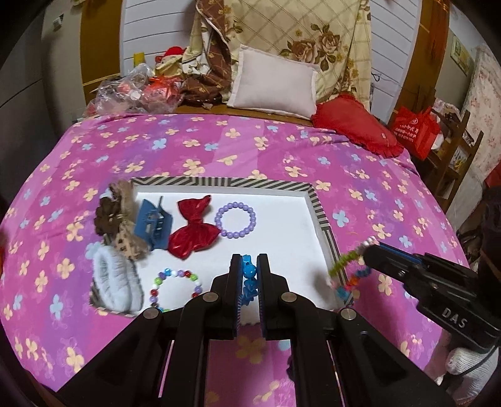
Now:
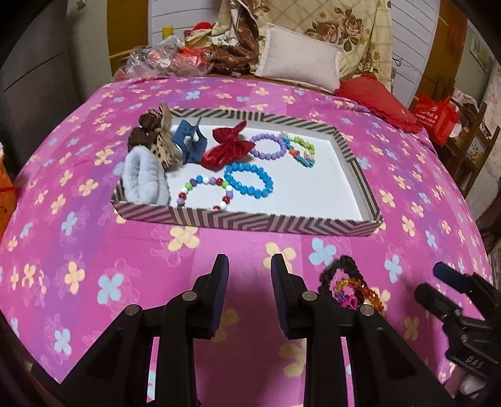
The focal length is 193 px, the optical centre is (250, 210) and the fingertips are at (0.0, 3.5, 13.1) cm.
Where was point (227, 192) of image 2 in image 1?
[196, 287]
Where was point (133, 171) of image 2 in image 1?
[103, 272]
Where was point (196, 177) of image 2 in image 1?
[164, 270]
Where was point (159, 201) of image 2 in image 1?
[133, 305]
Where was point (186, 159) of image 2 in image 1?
[152, 247]
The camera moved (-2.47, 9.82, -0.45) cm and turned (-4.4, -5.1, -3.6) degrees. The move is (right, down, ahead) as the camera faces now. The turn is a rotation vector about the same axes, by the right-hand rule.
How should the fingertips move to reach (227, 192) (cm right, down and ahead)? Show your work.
Same point in image 1: (196, 287)
Lens distortion: too large to triangulate
Depth by eye ≈ 23.8 cm
Right of the camera = (x − centre x) × depth ÷ focal length = (227 − 250) × 23.8 ÷ 193 = -2.8 cm
Down from the camera = (y − centre y) × depth ÷ focal length = (192 − 210) × 23.8 ÷ 193 = -2.2 cm
From the fingertips = (right, down, depth) − fingertips = (-2.8, -2.2, 23.8) − (0.0, 3.5, 13.1) = (-2.8, -5.7, 10.7) cm
Would closing now pinch that exact spot? no
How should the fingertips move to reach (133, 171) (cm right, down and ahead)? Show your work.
Same point in image 1: (103, 272)
Lens distortion: too large to triangulate
Depth by eye ≈ 19.4 cm
Right of the camera ≈ -13.8 cm
Down from the camera ≈ -4.6 cm
From the fingertips = (right, down, depth) − fingertips = (-13.8, -4.6, 19.4) − (0.0, 3.5, 13.1) = (-13.8, -8.1, 6.3) cm
Would closing now pinch that exact spot? no
